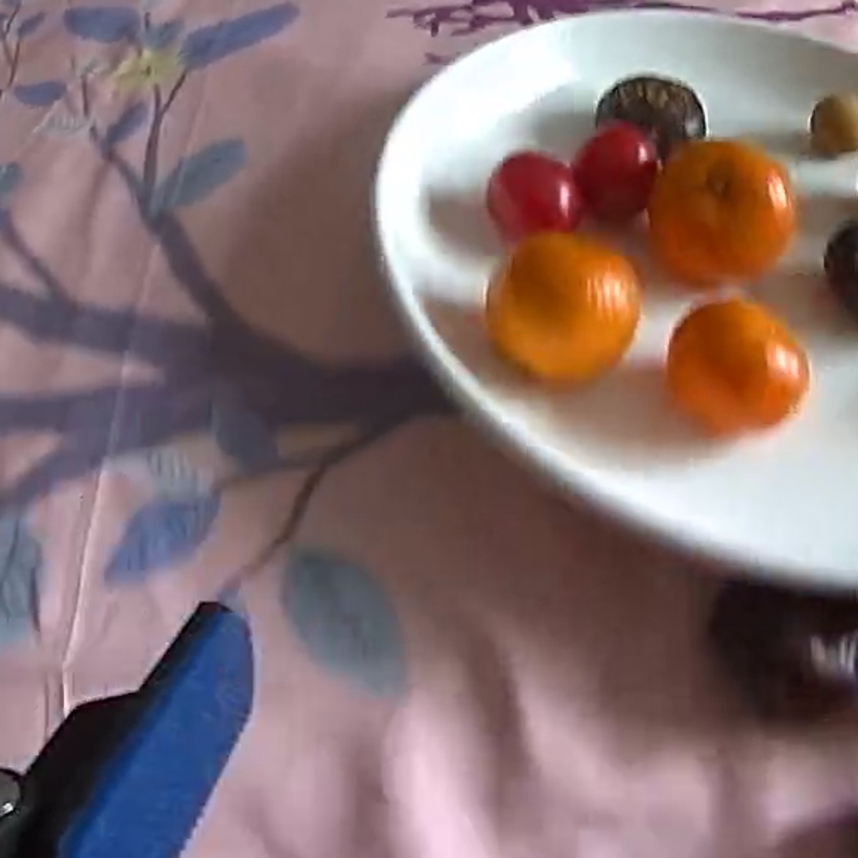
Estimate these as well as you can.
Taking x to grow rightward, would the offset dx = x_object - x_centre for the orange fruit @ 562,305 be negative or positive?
Positive.
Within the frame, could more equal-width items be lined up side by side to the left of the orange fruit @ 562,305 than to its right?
Yes.
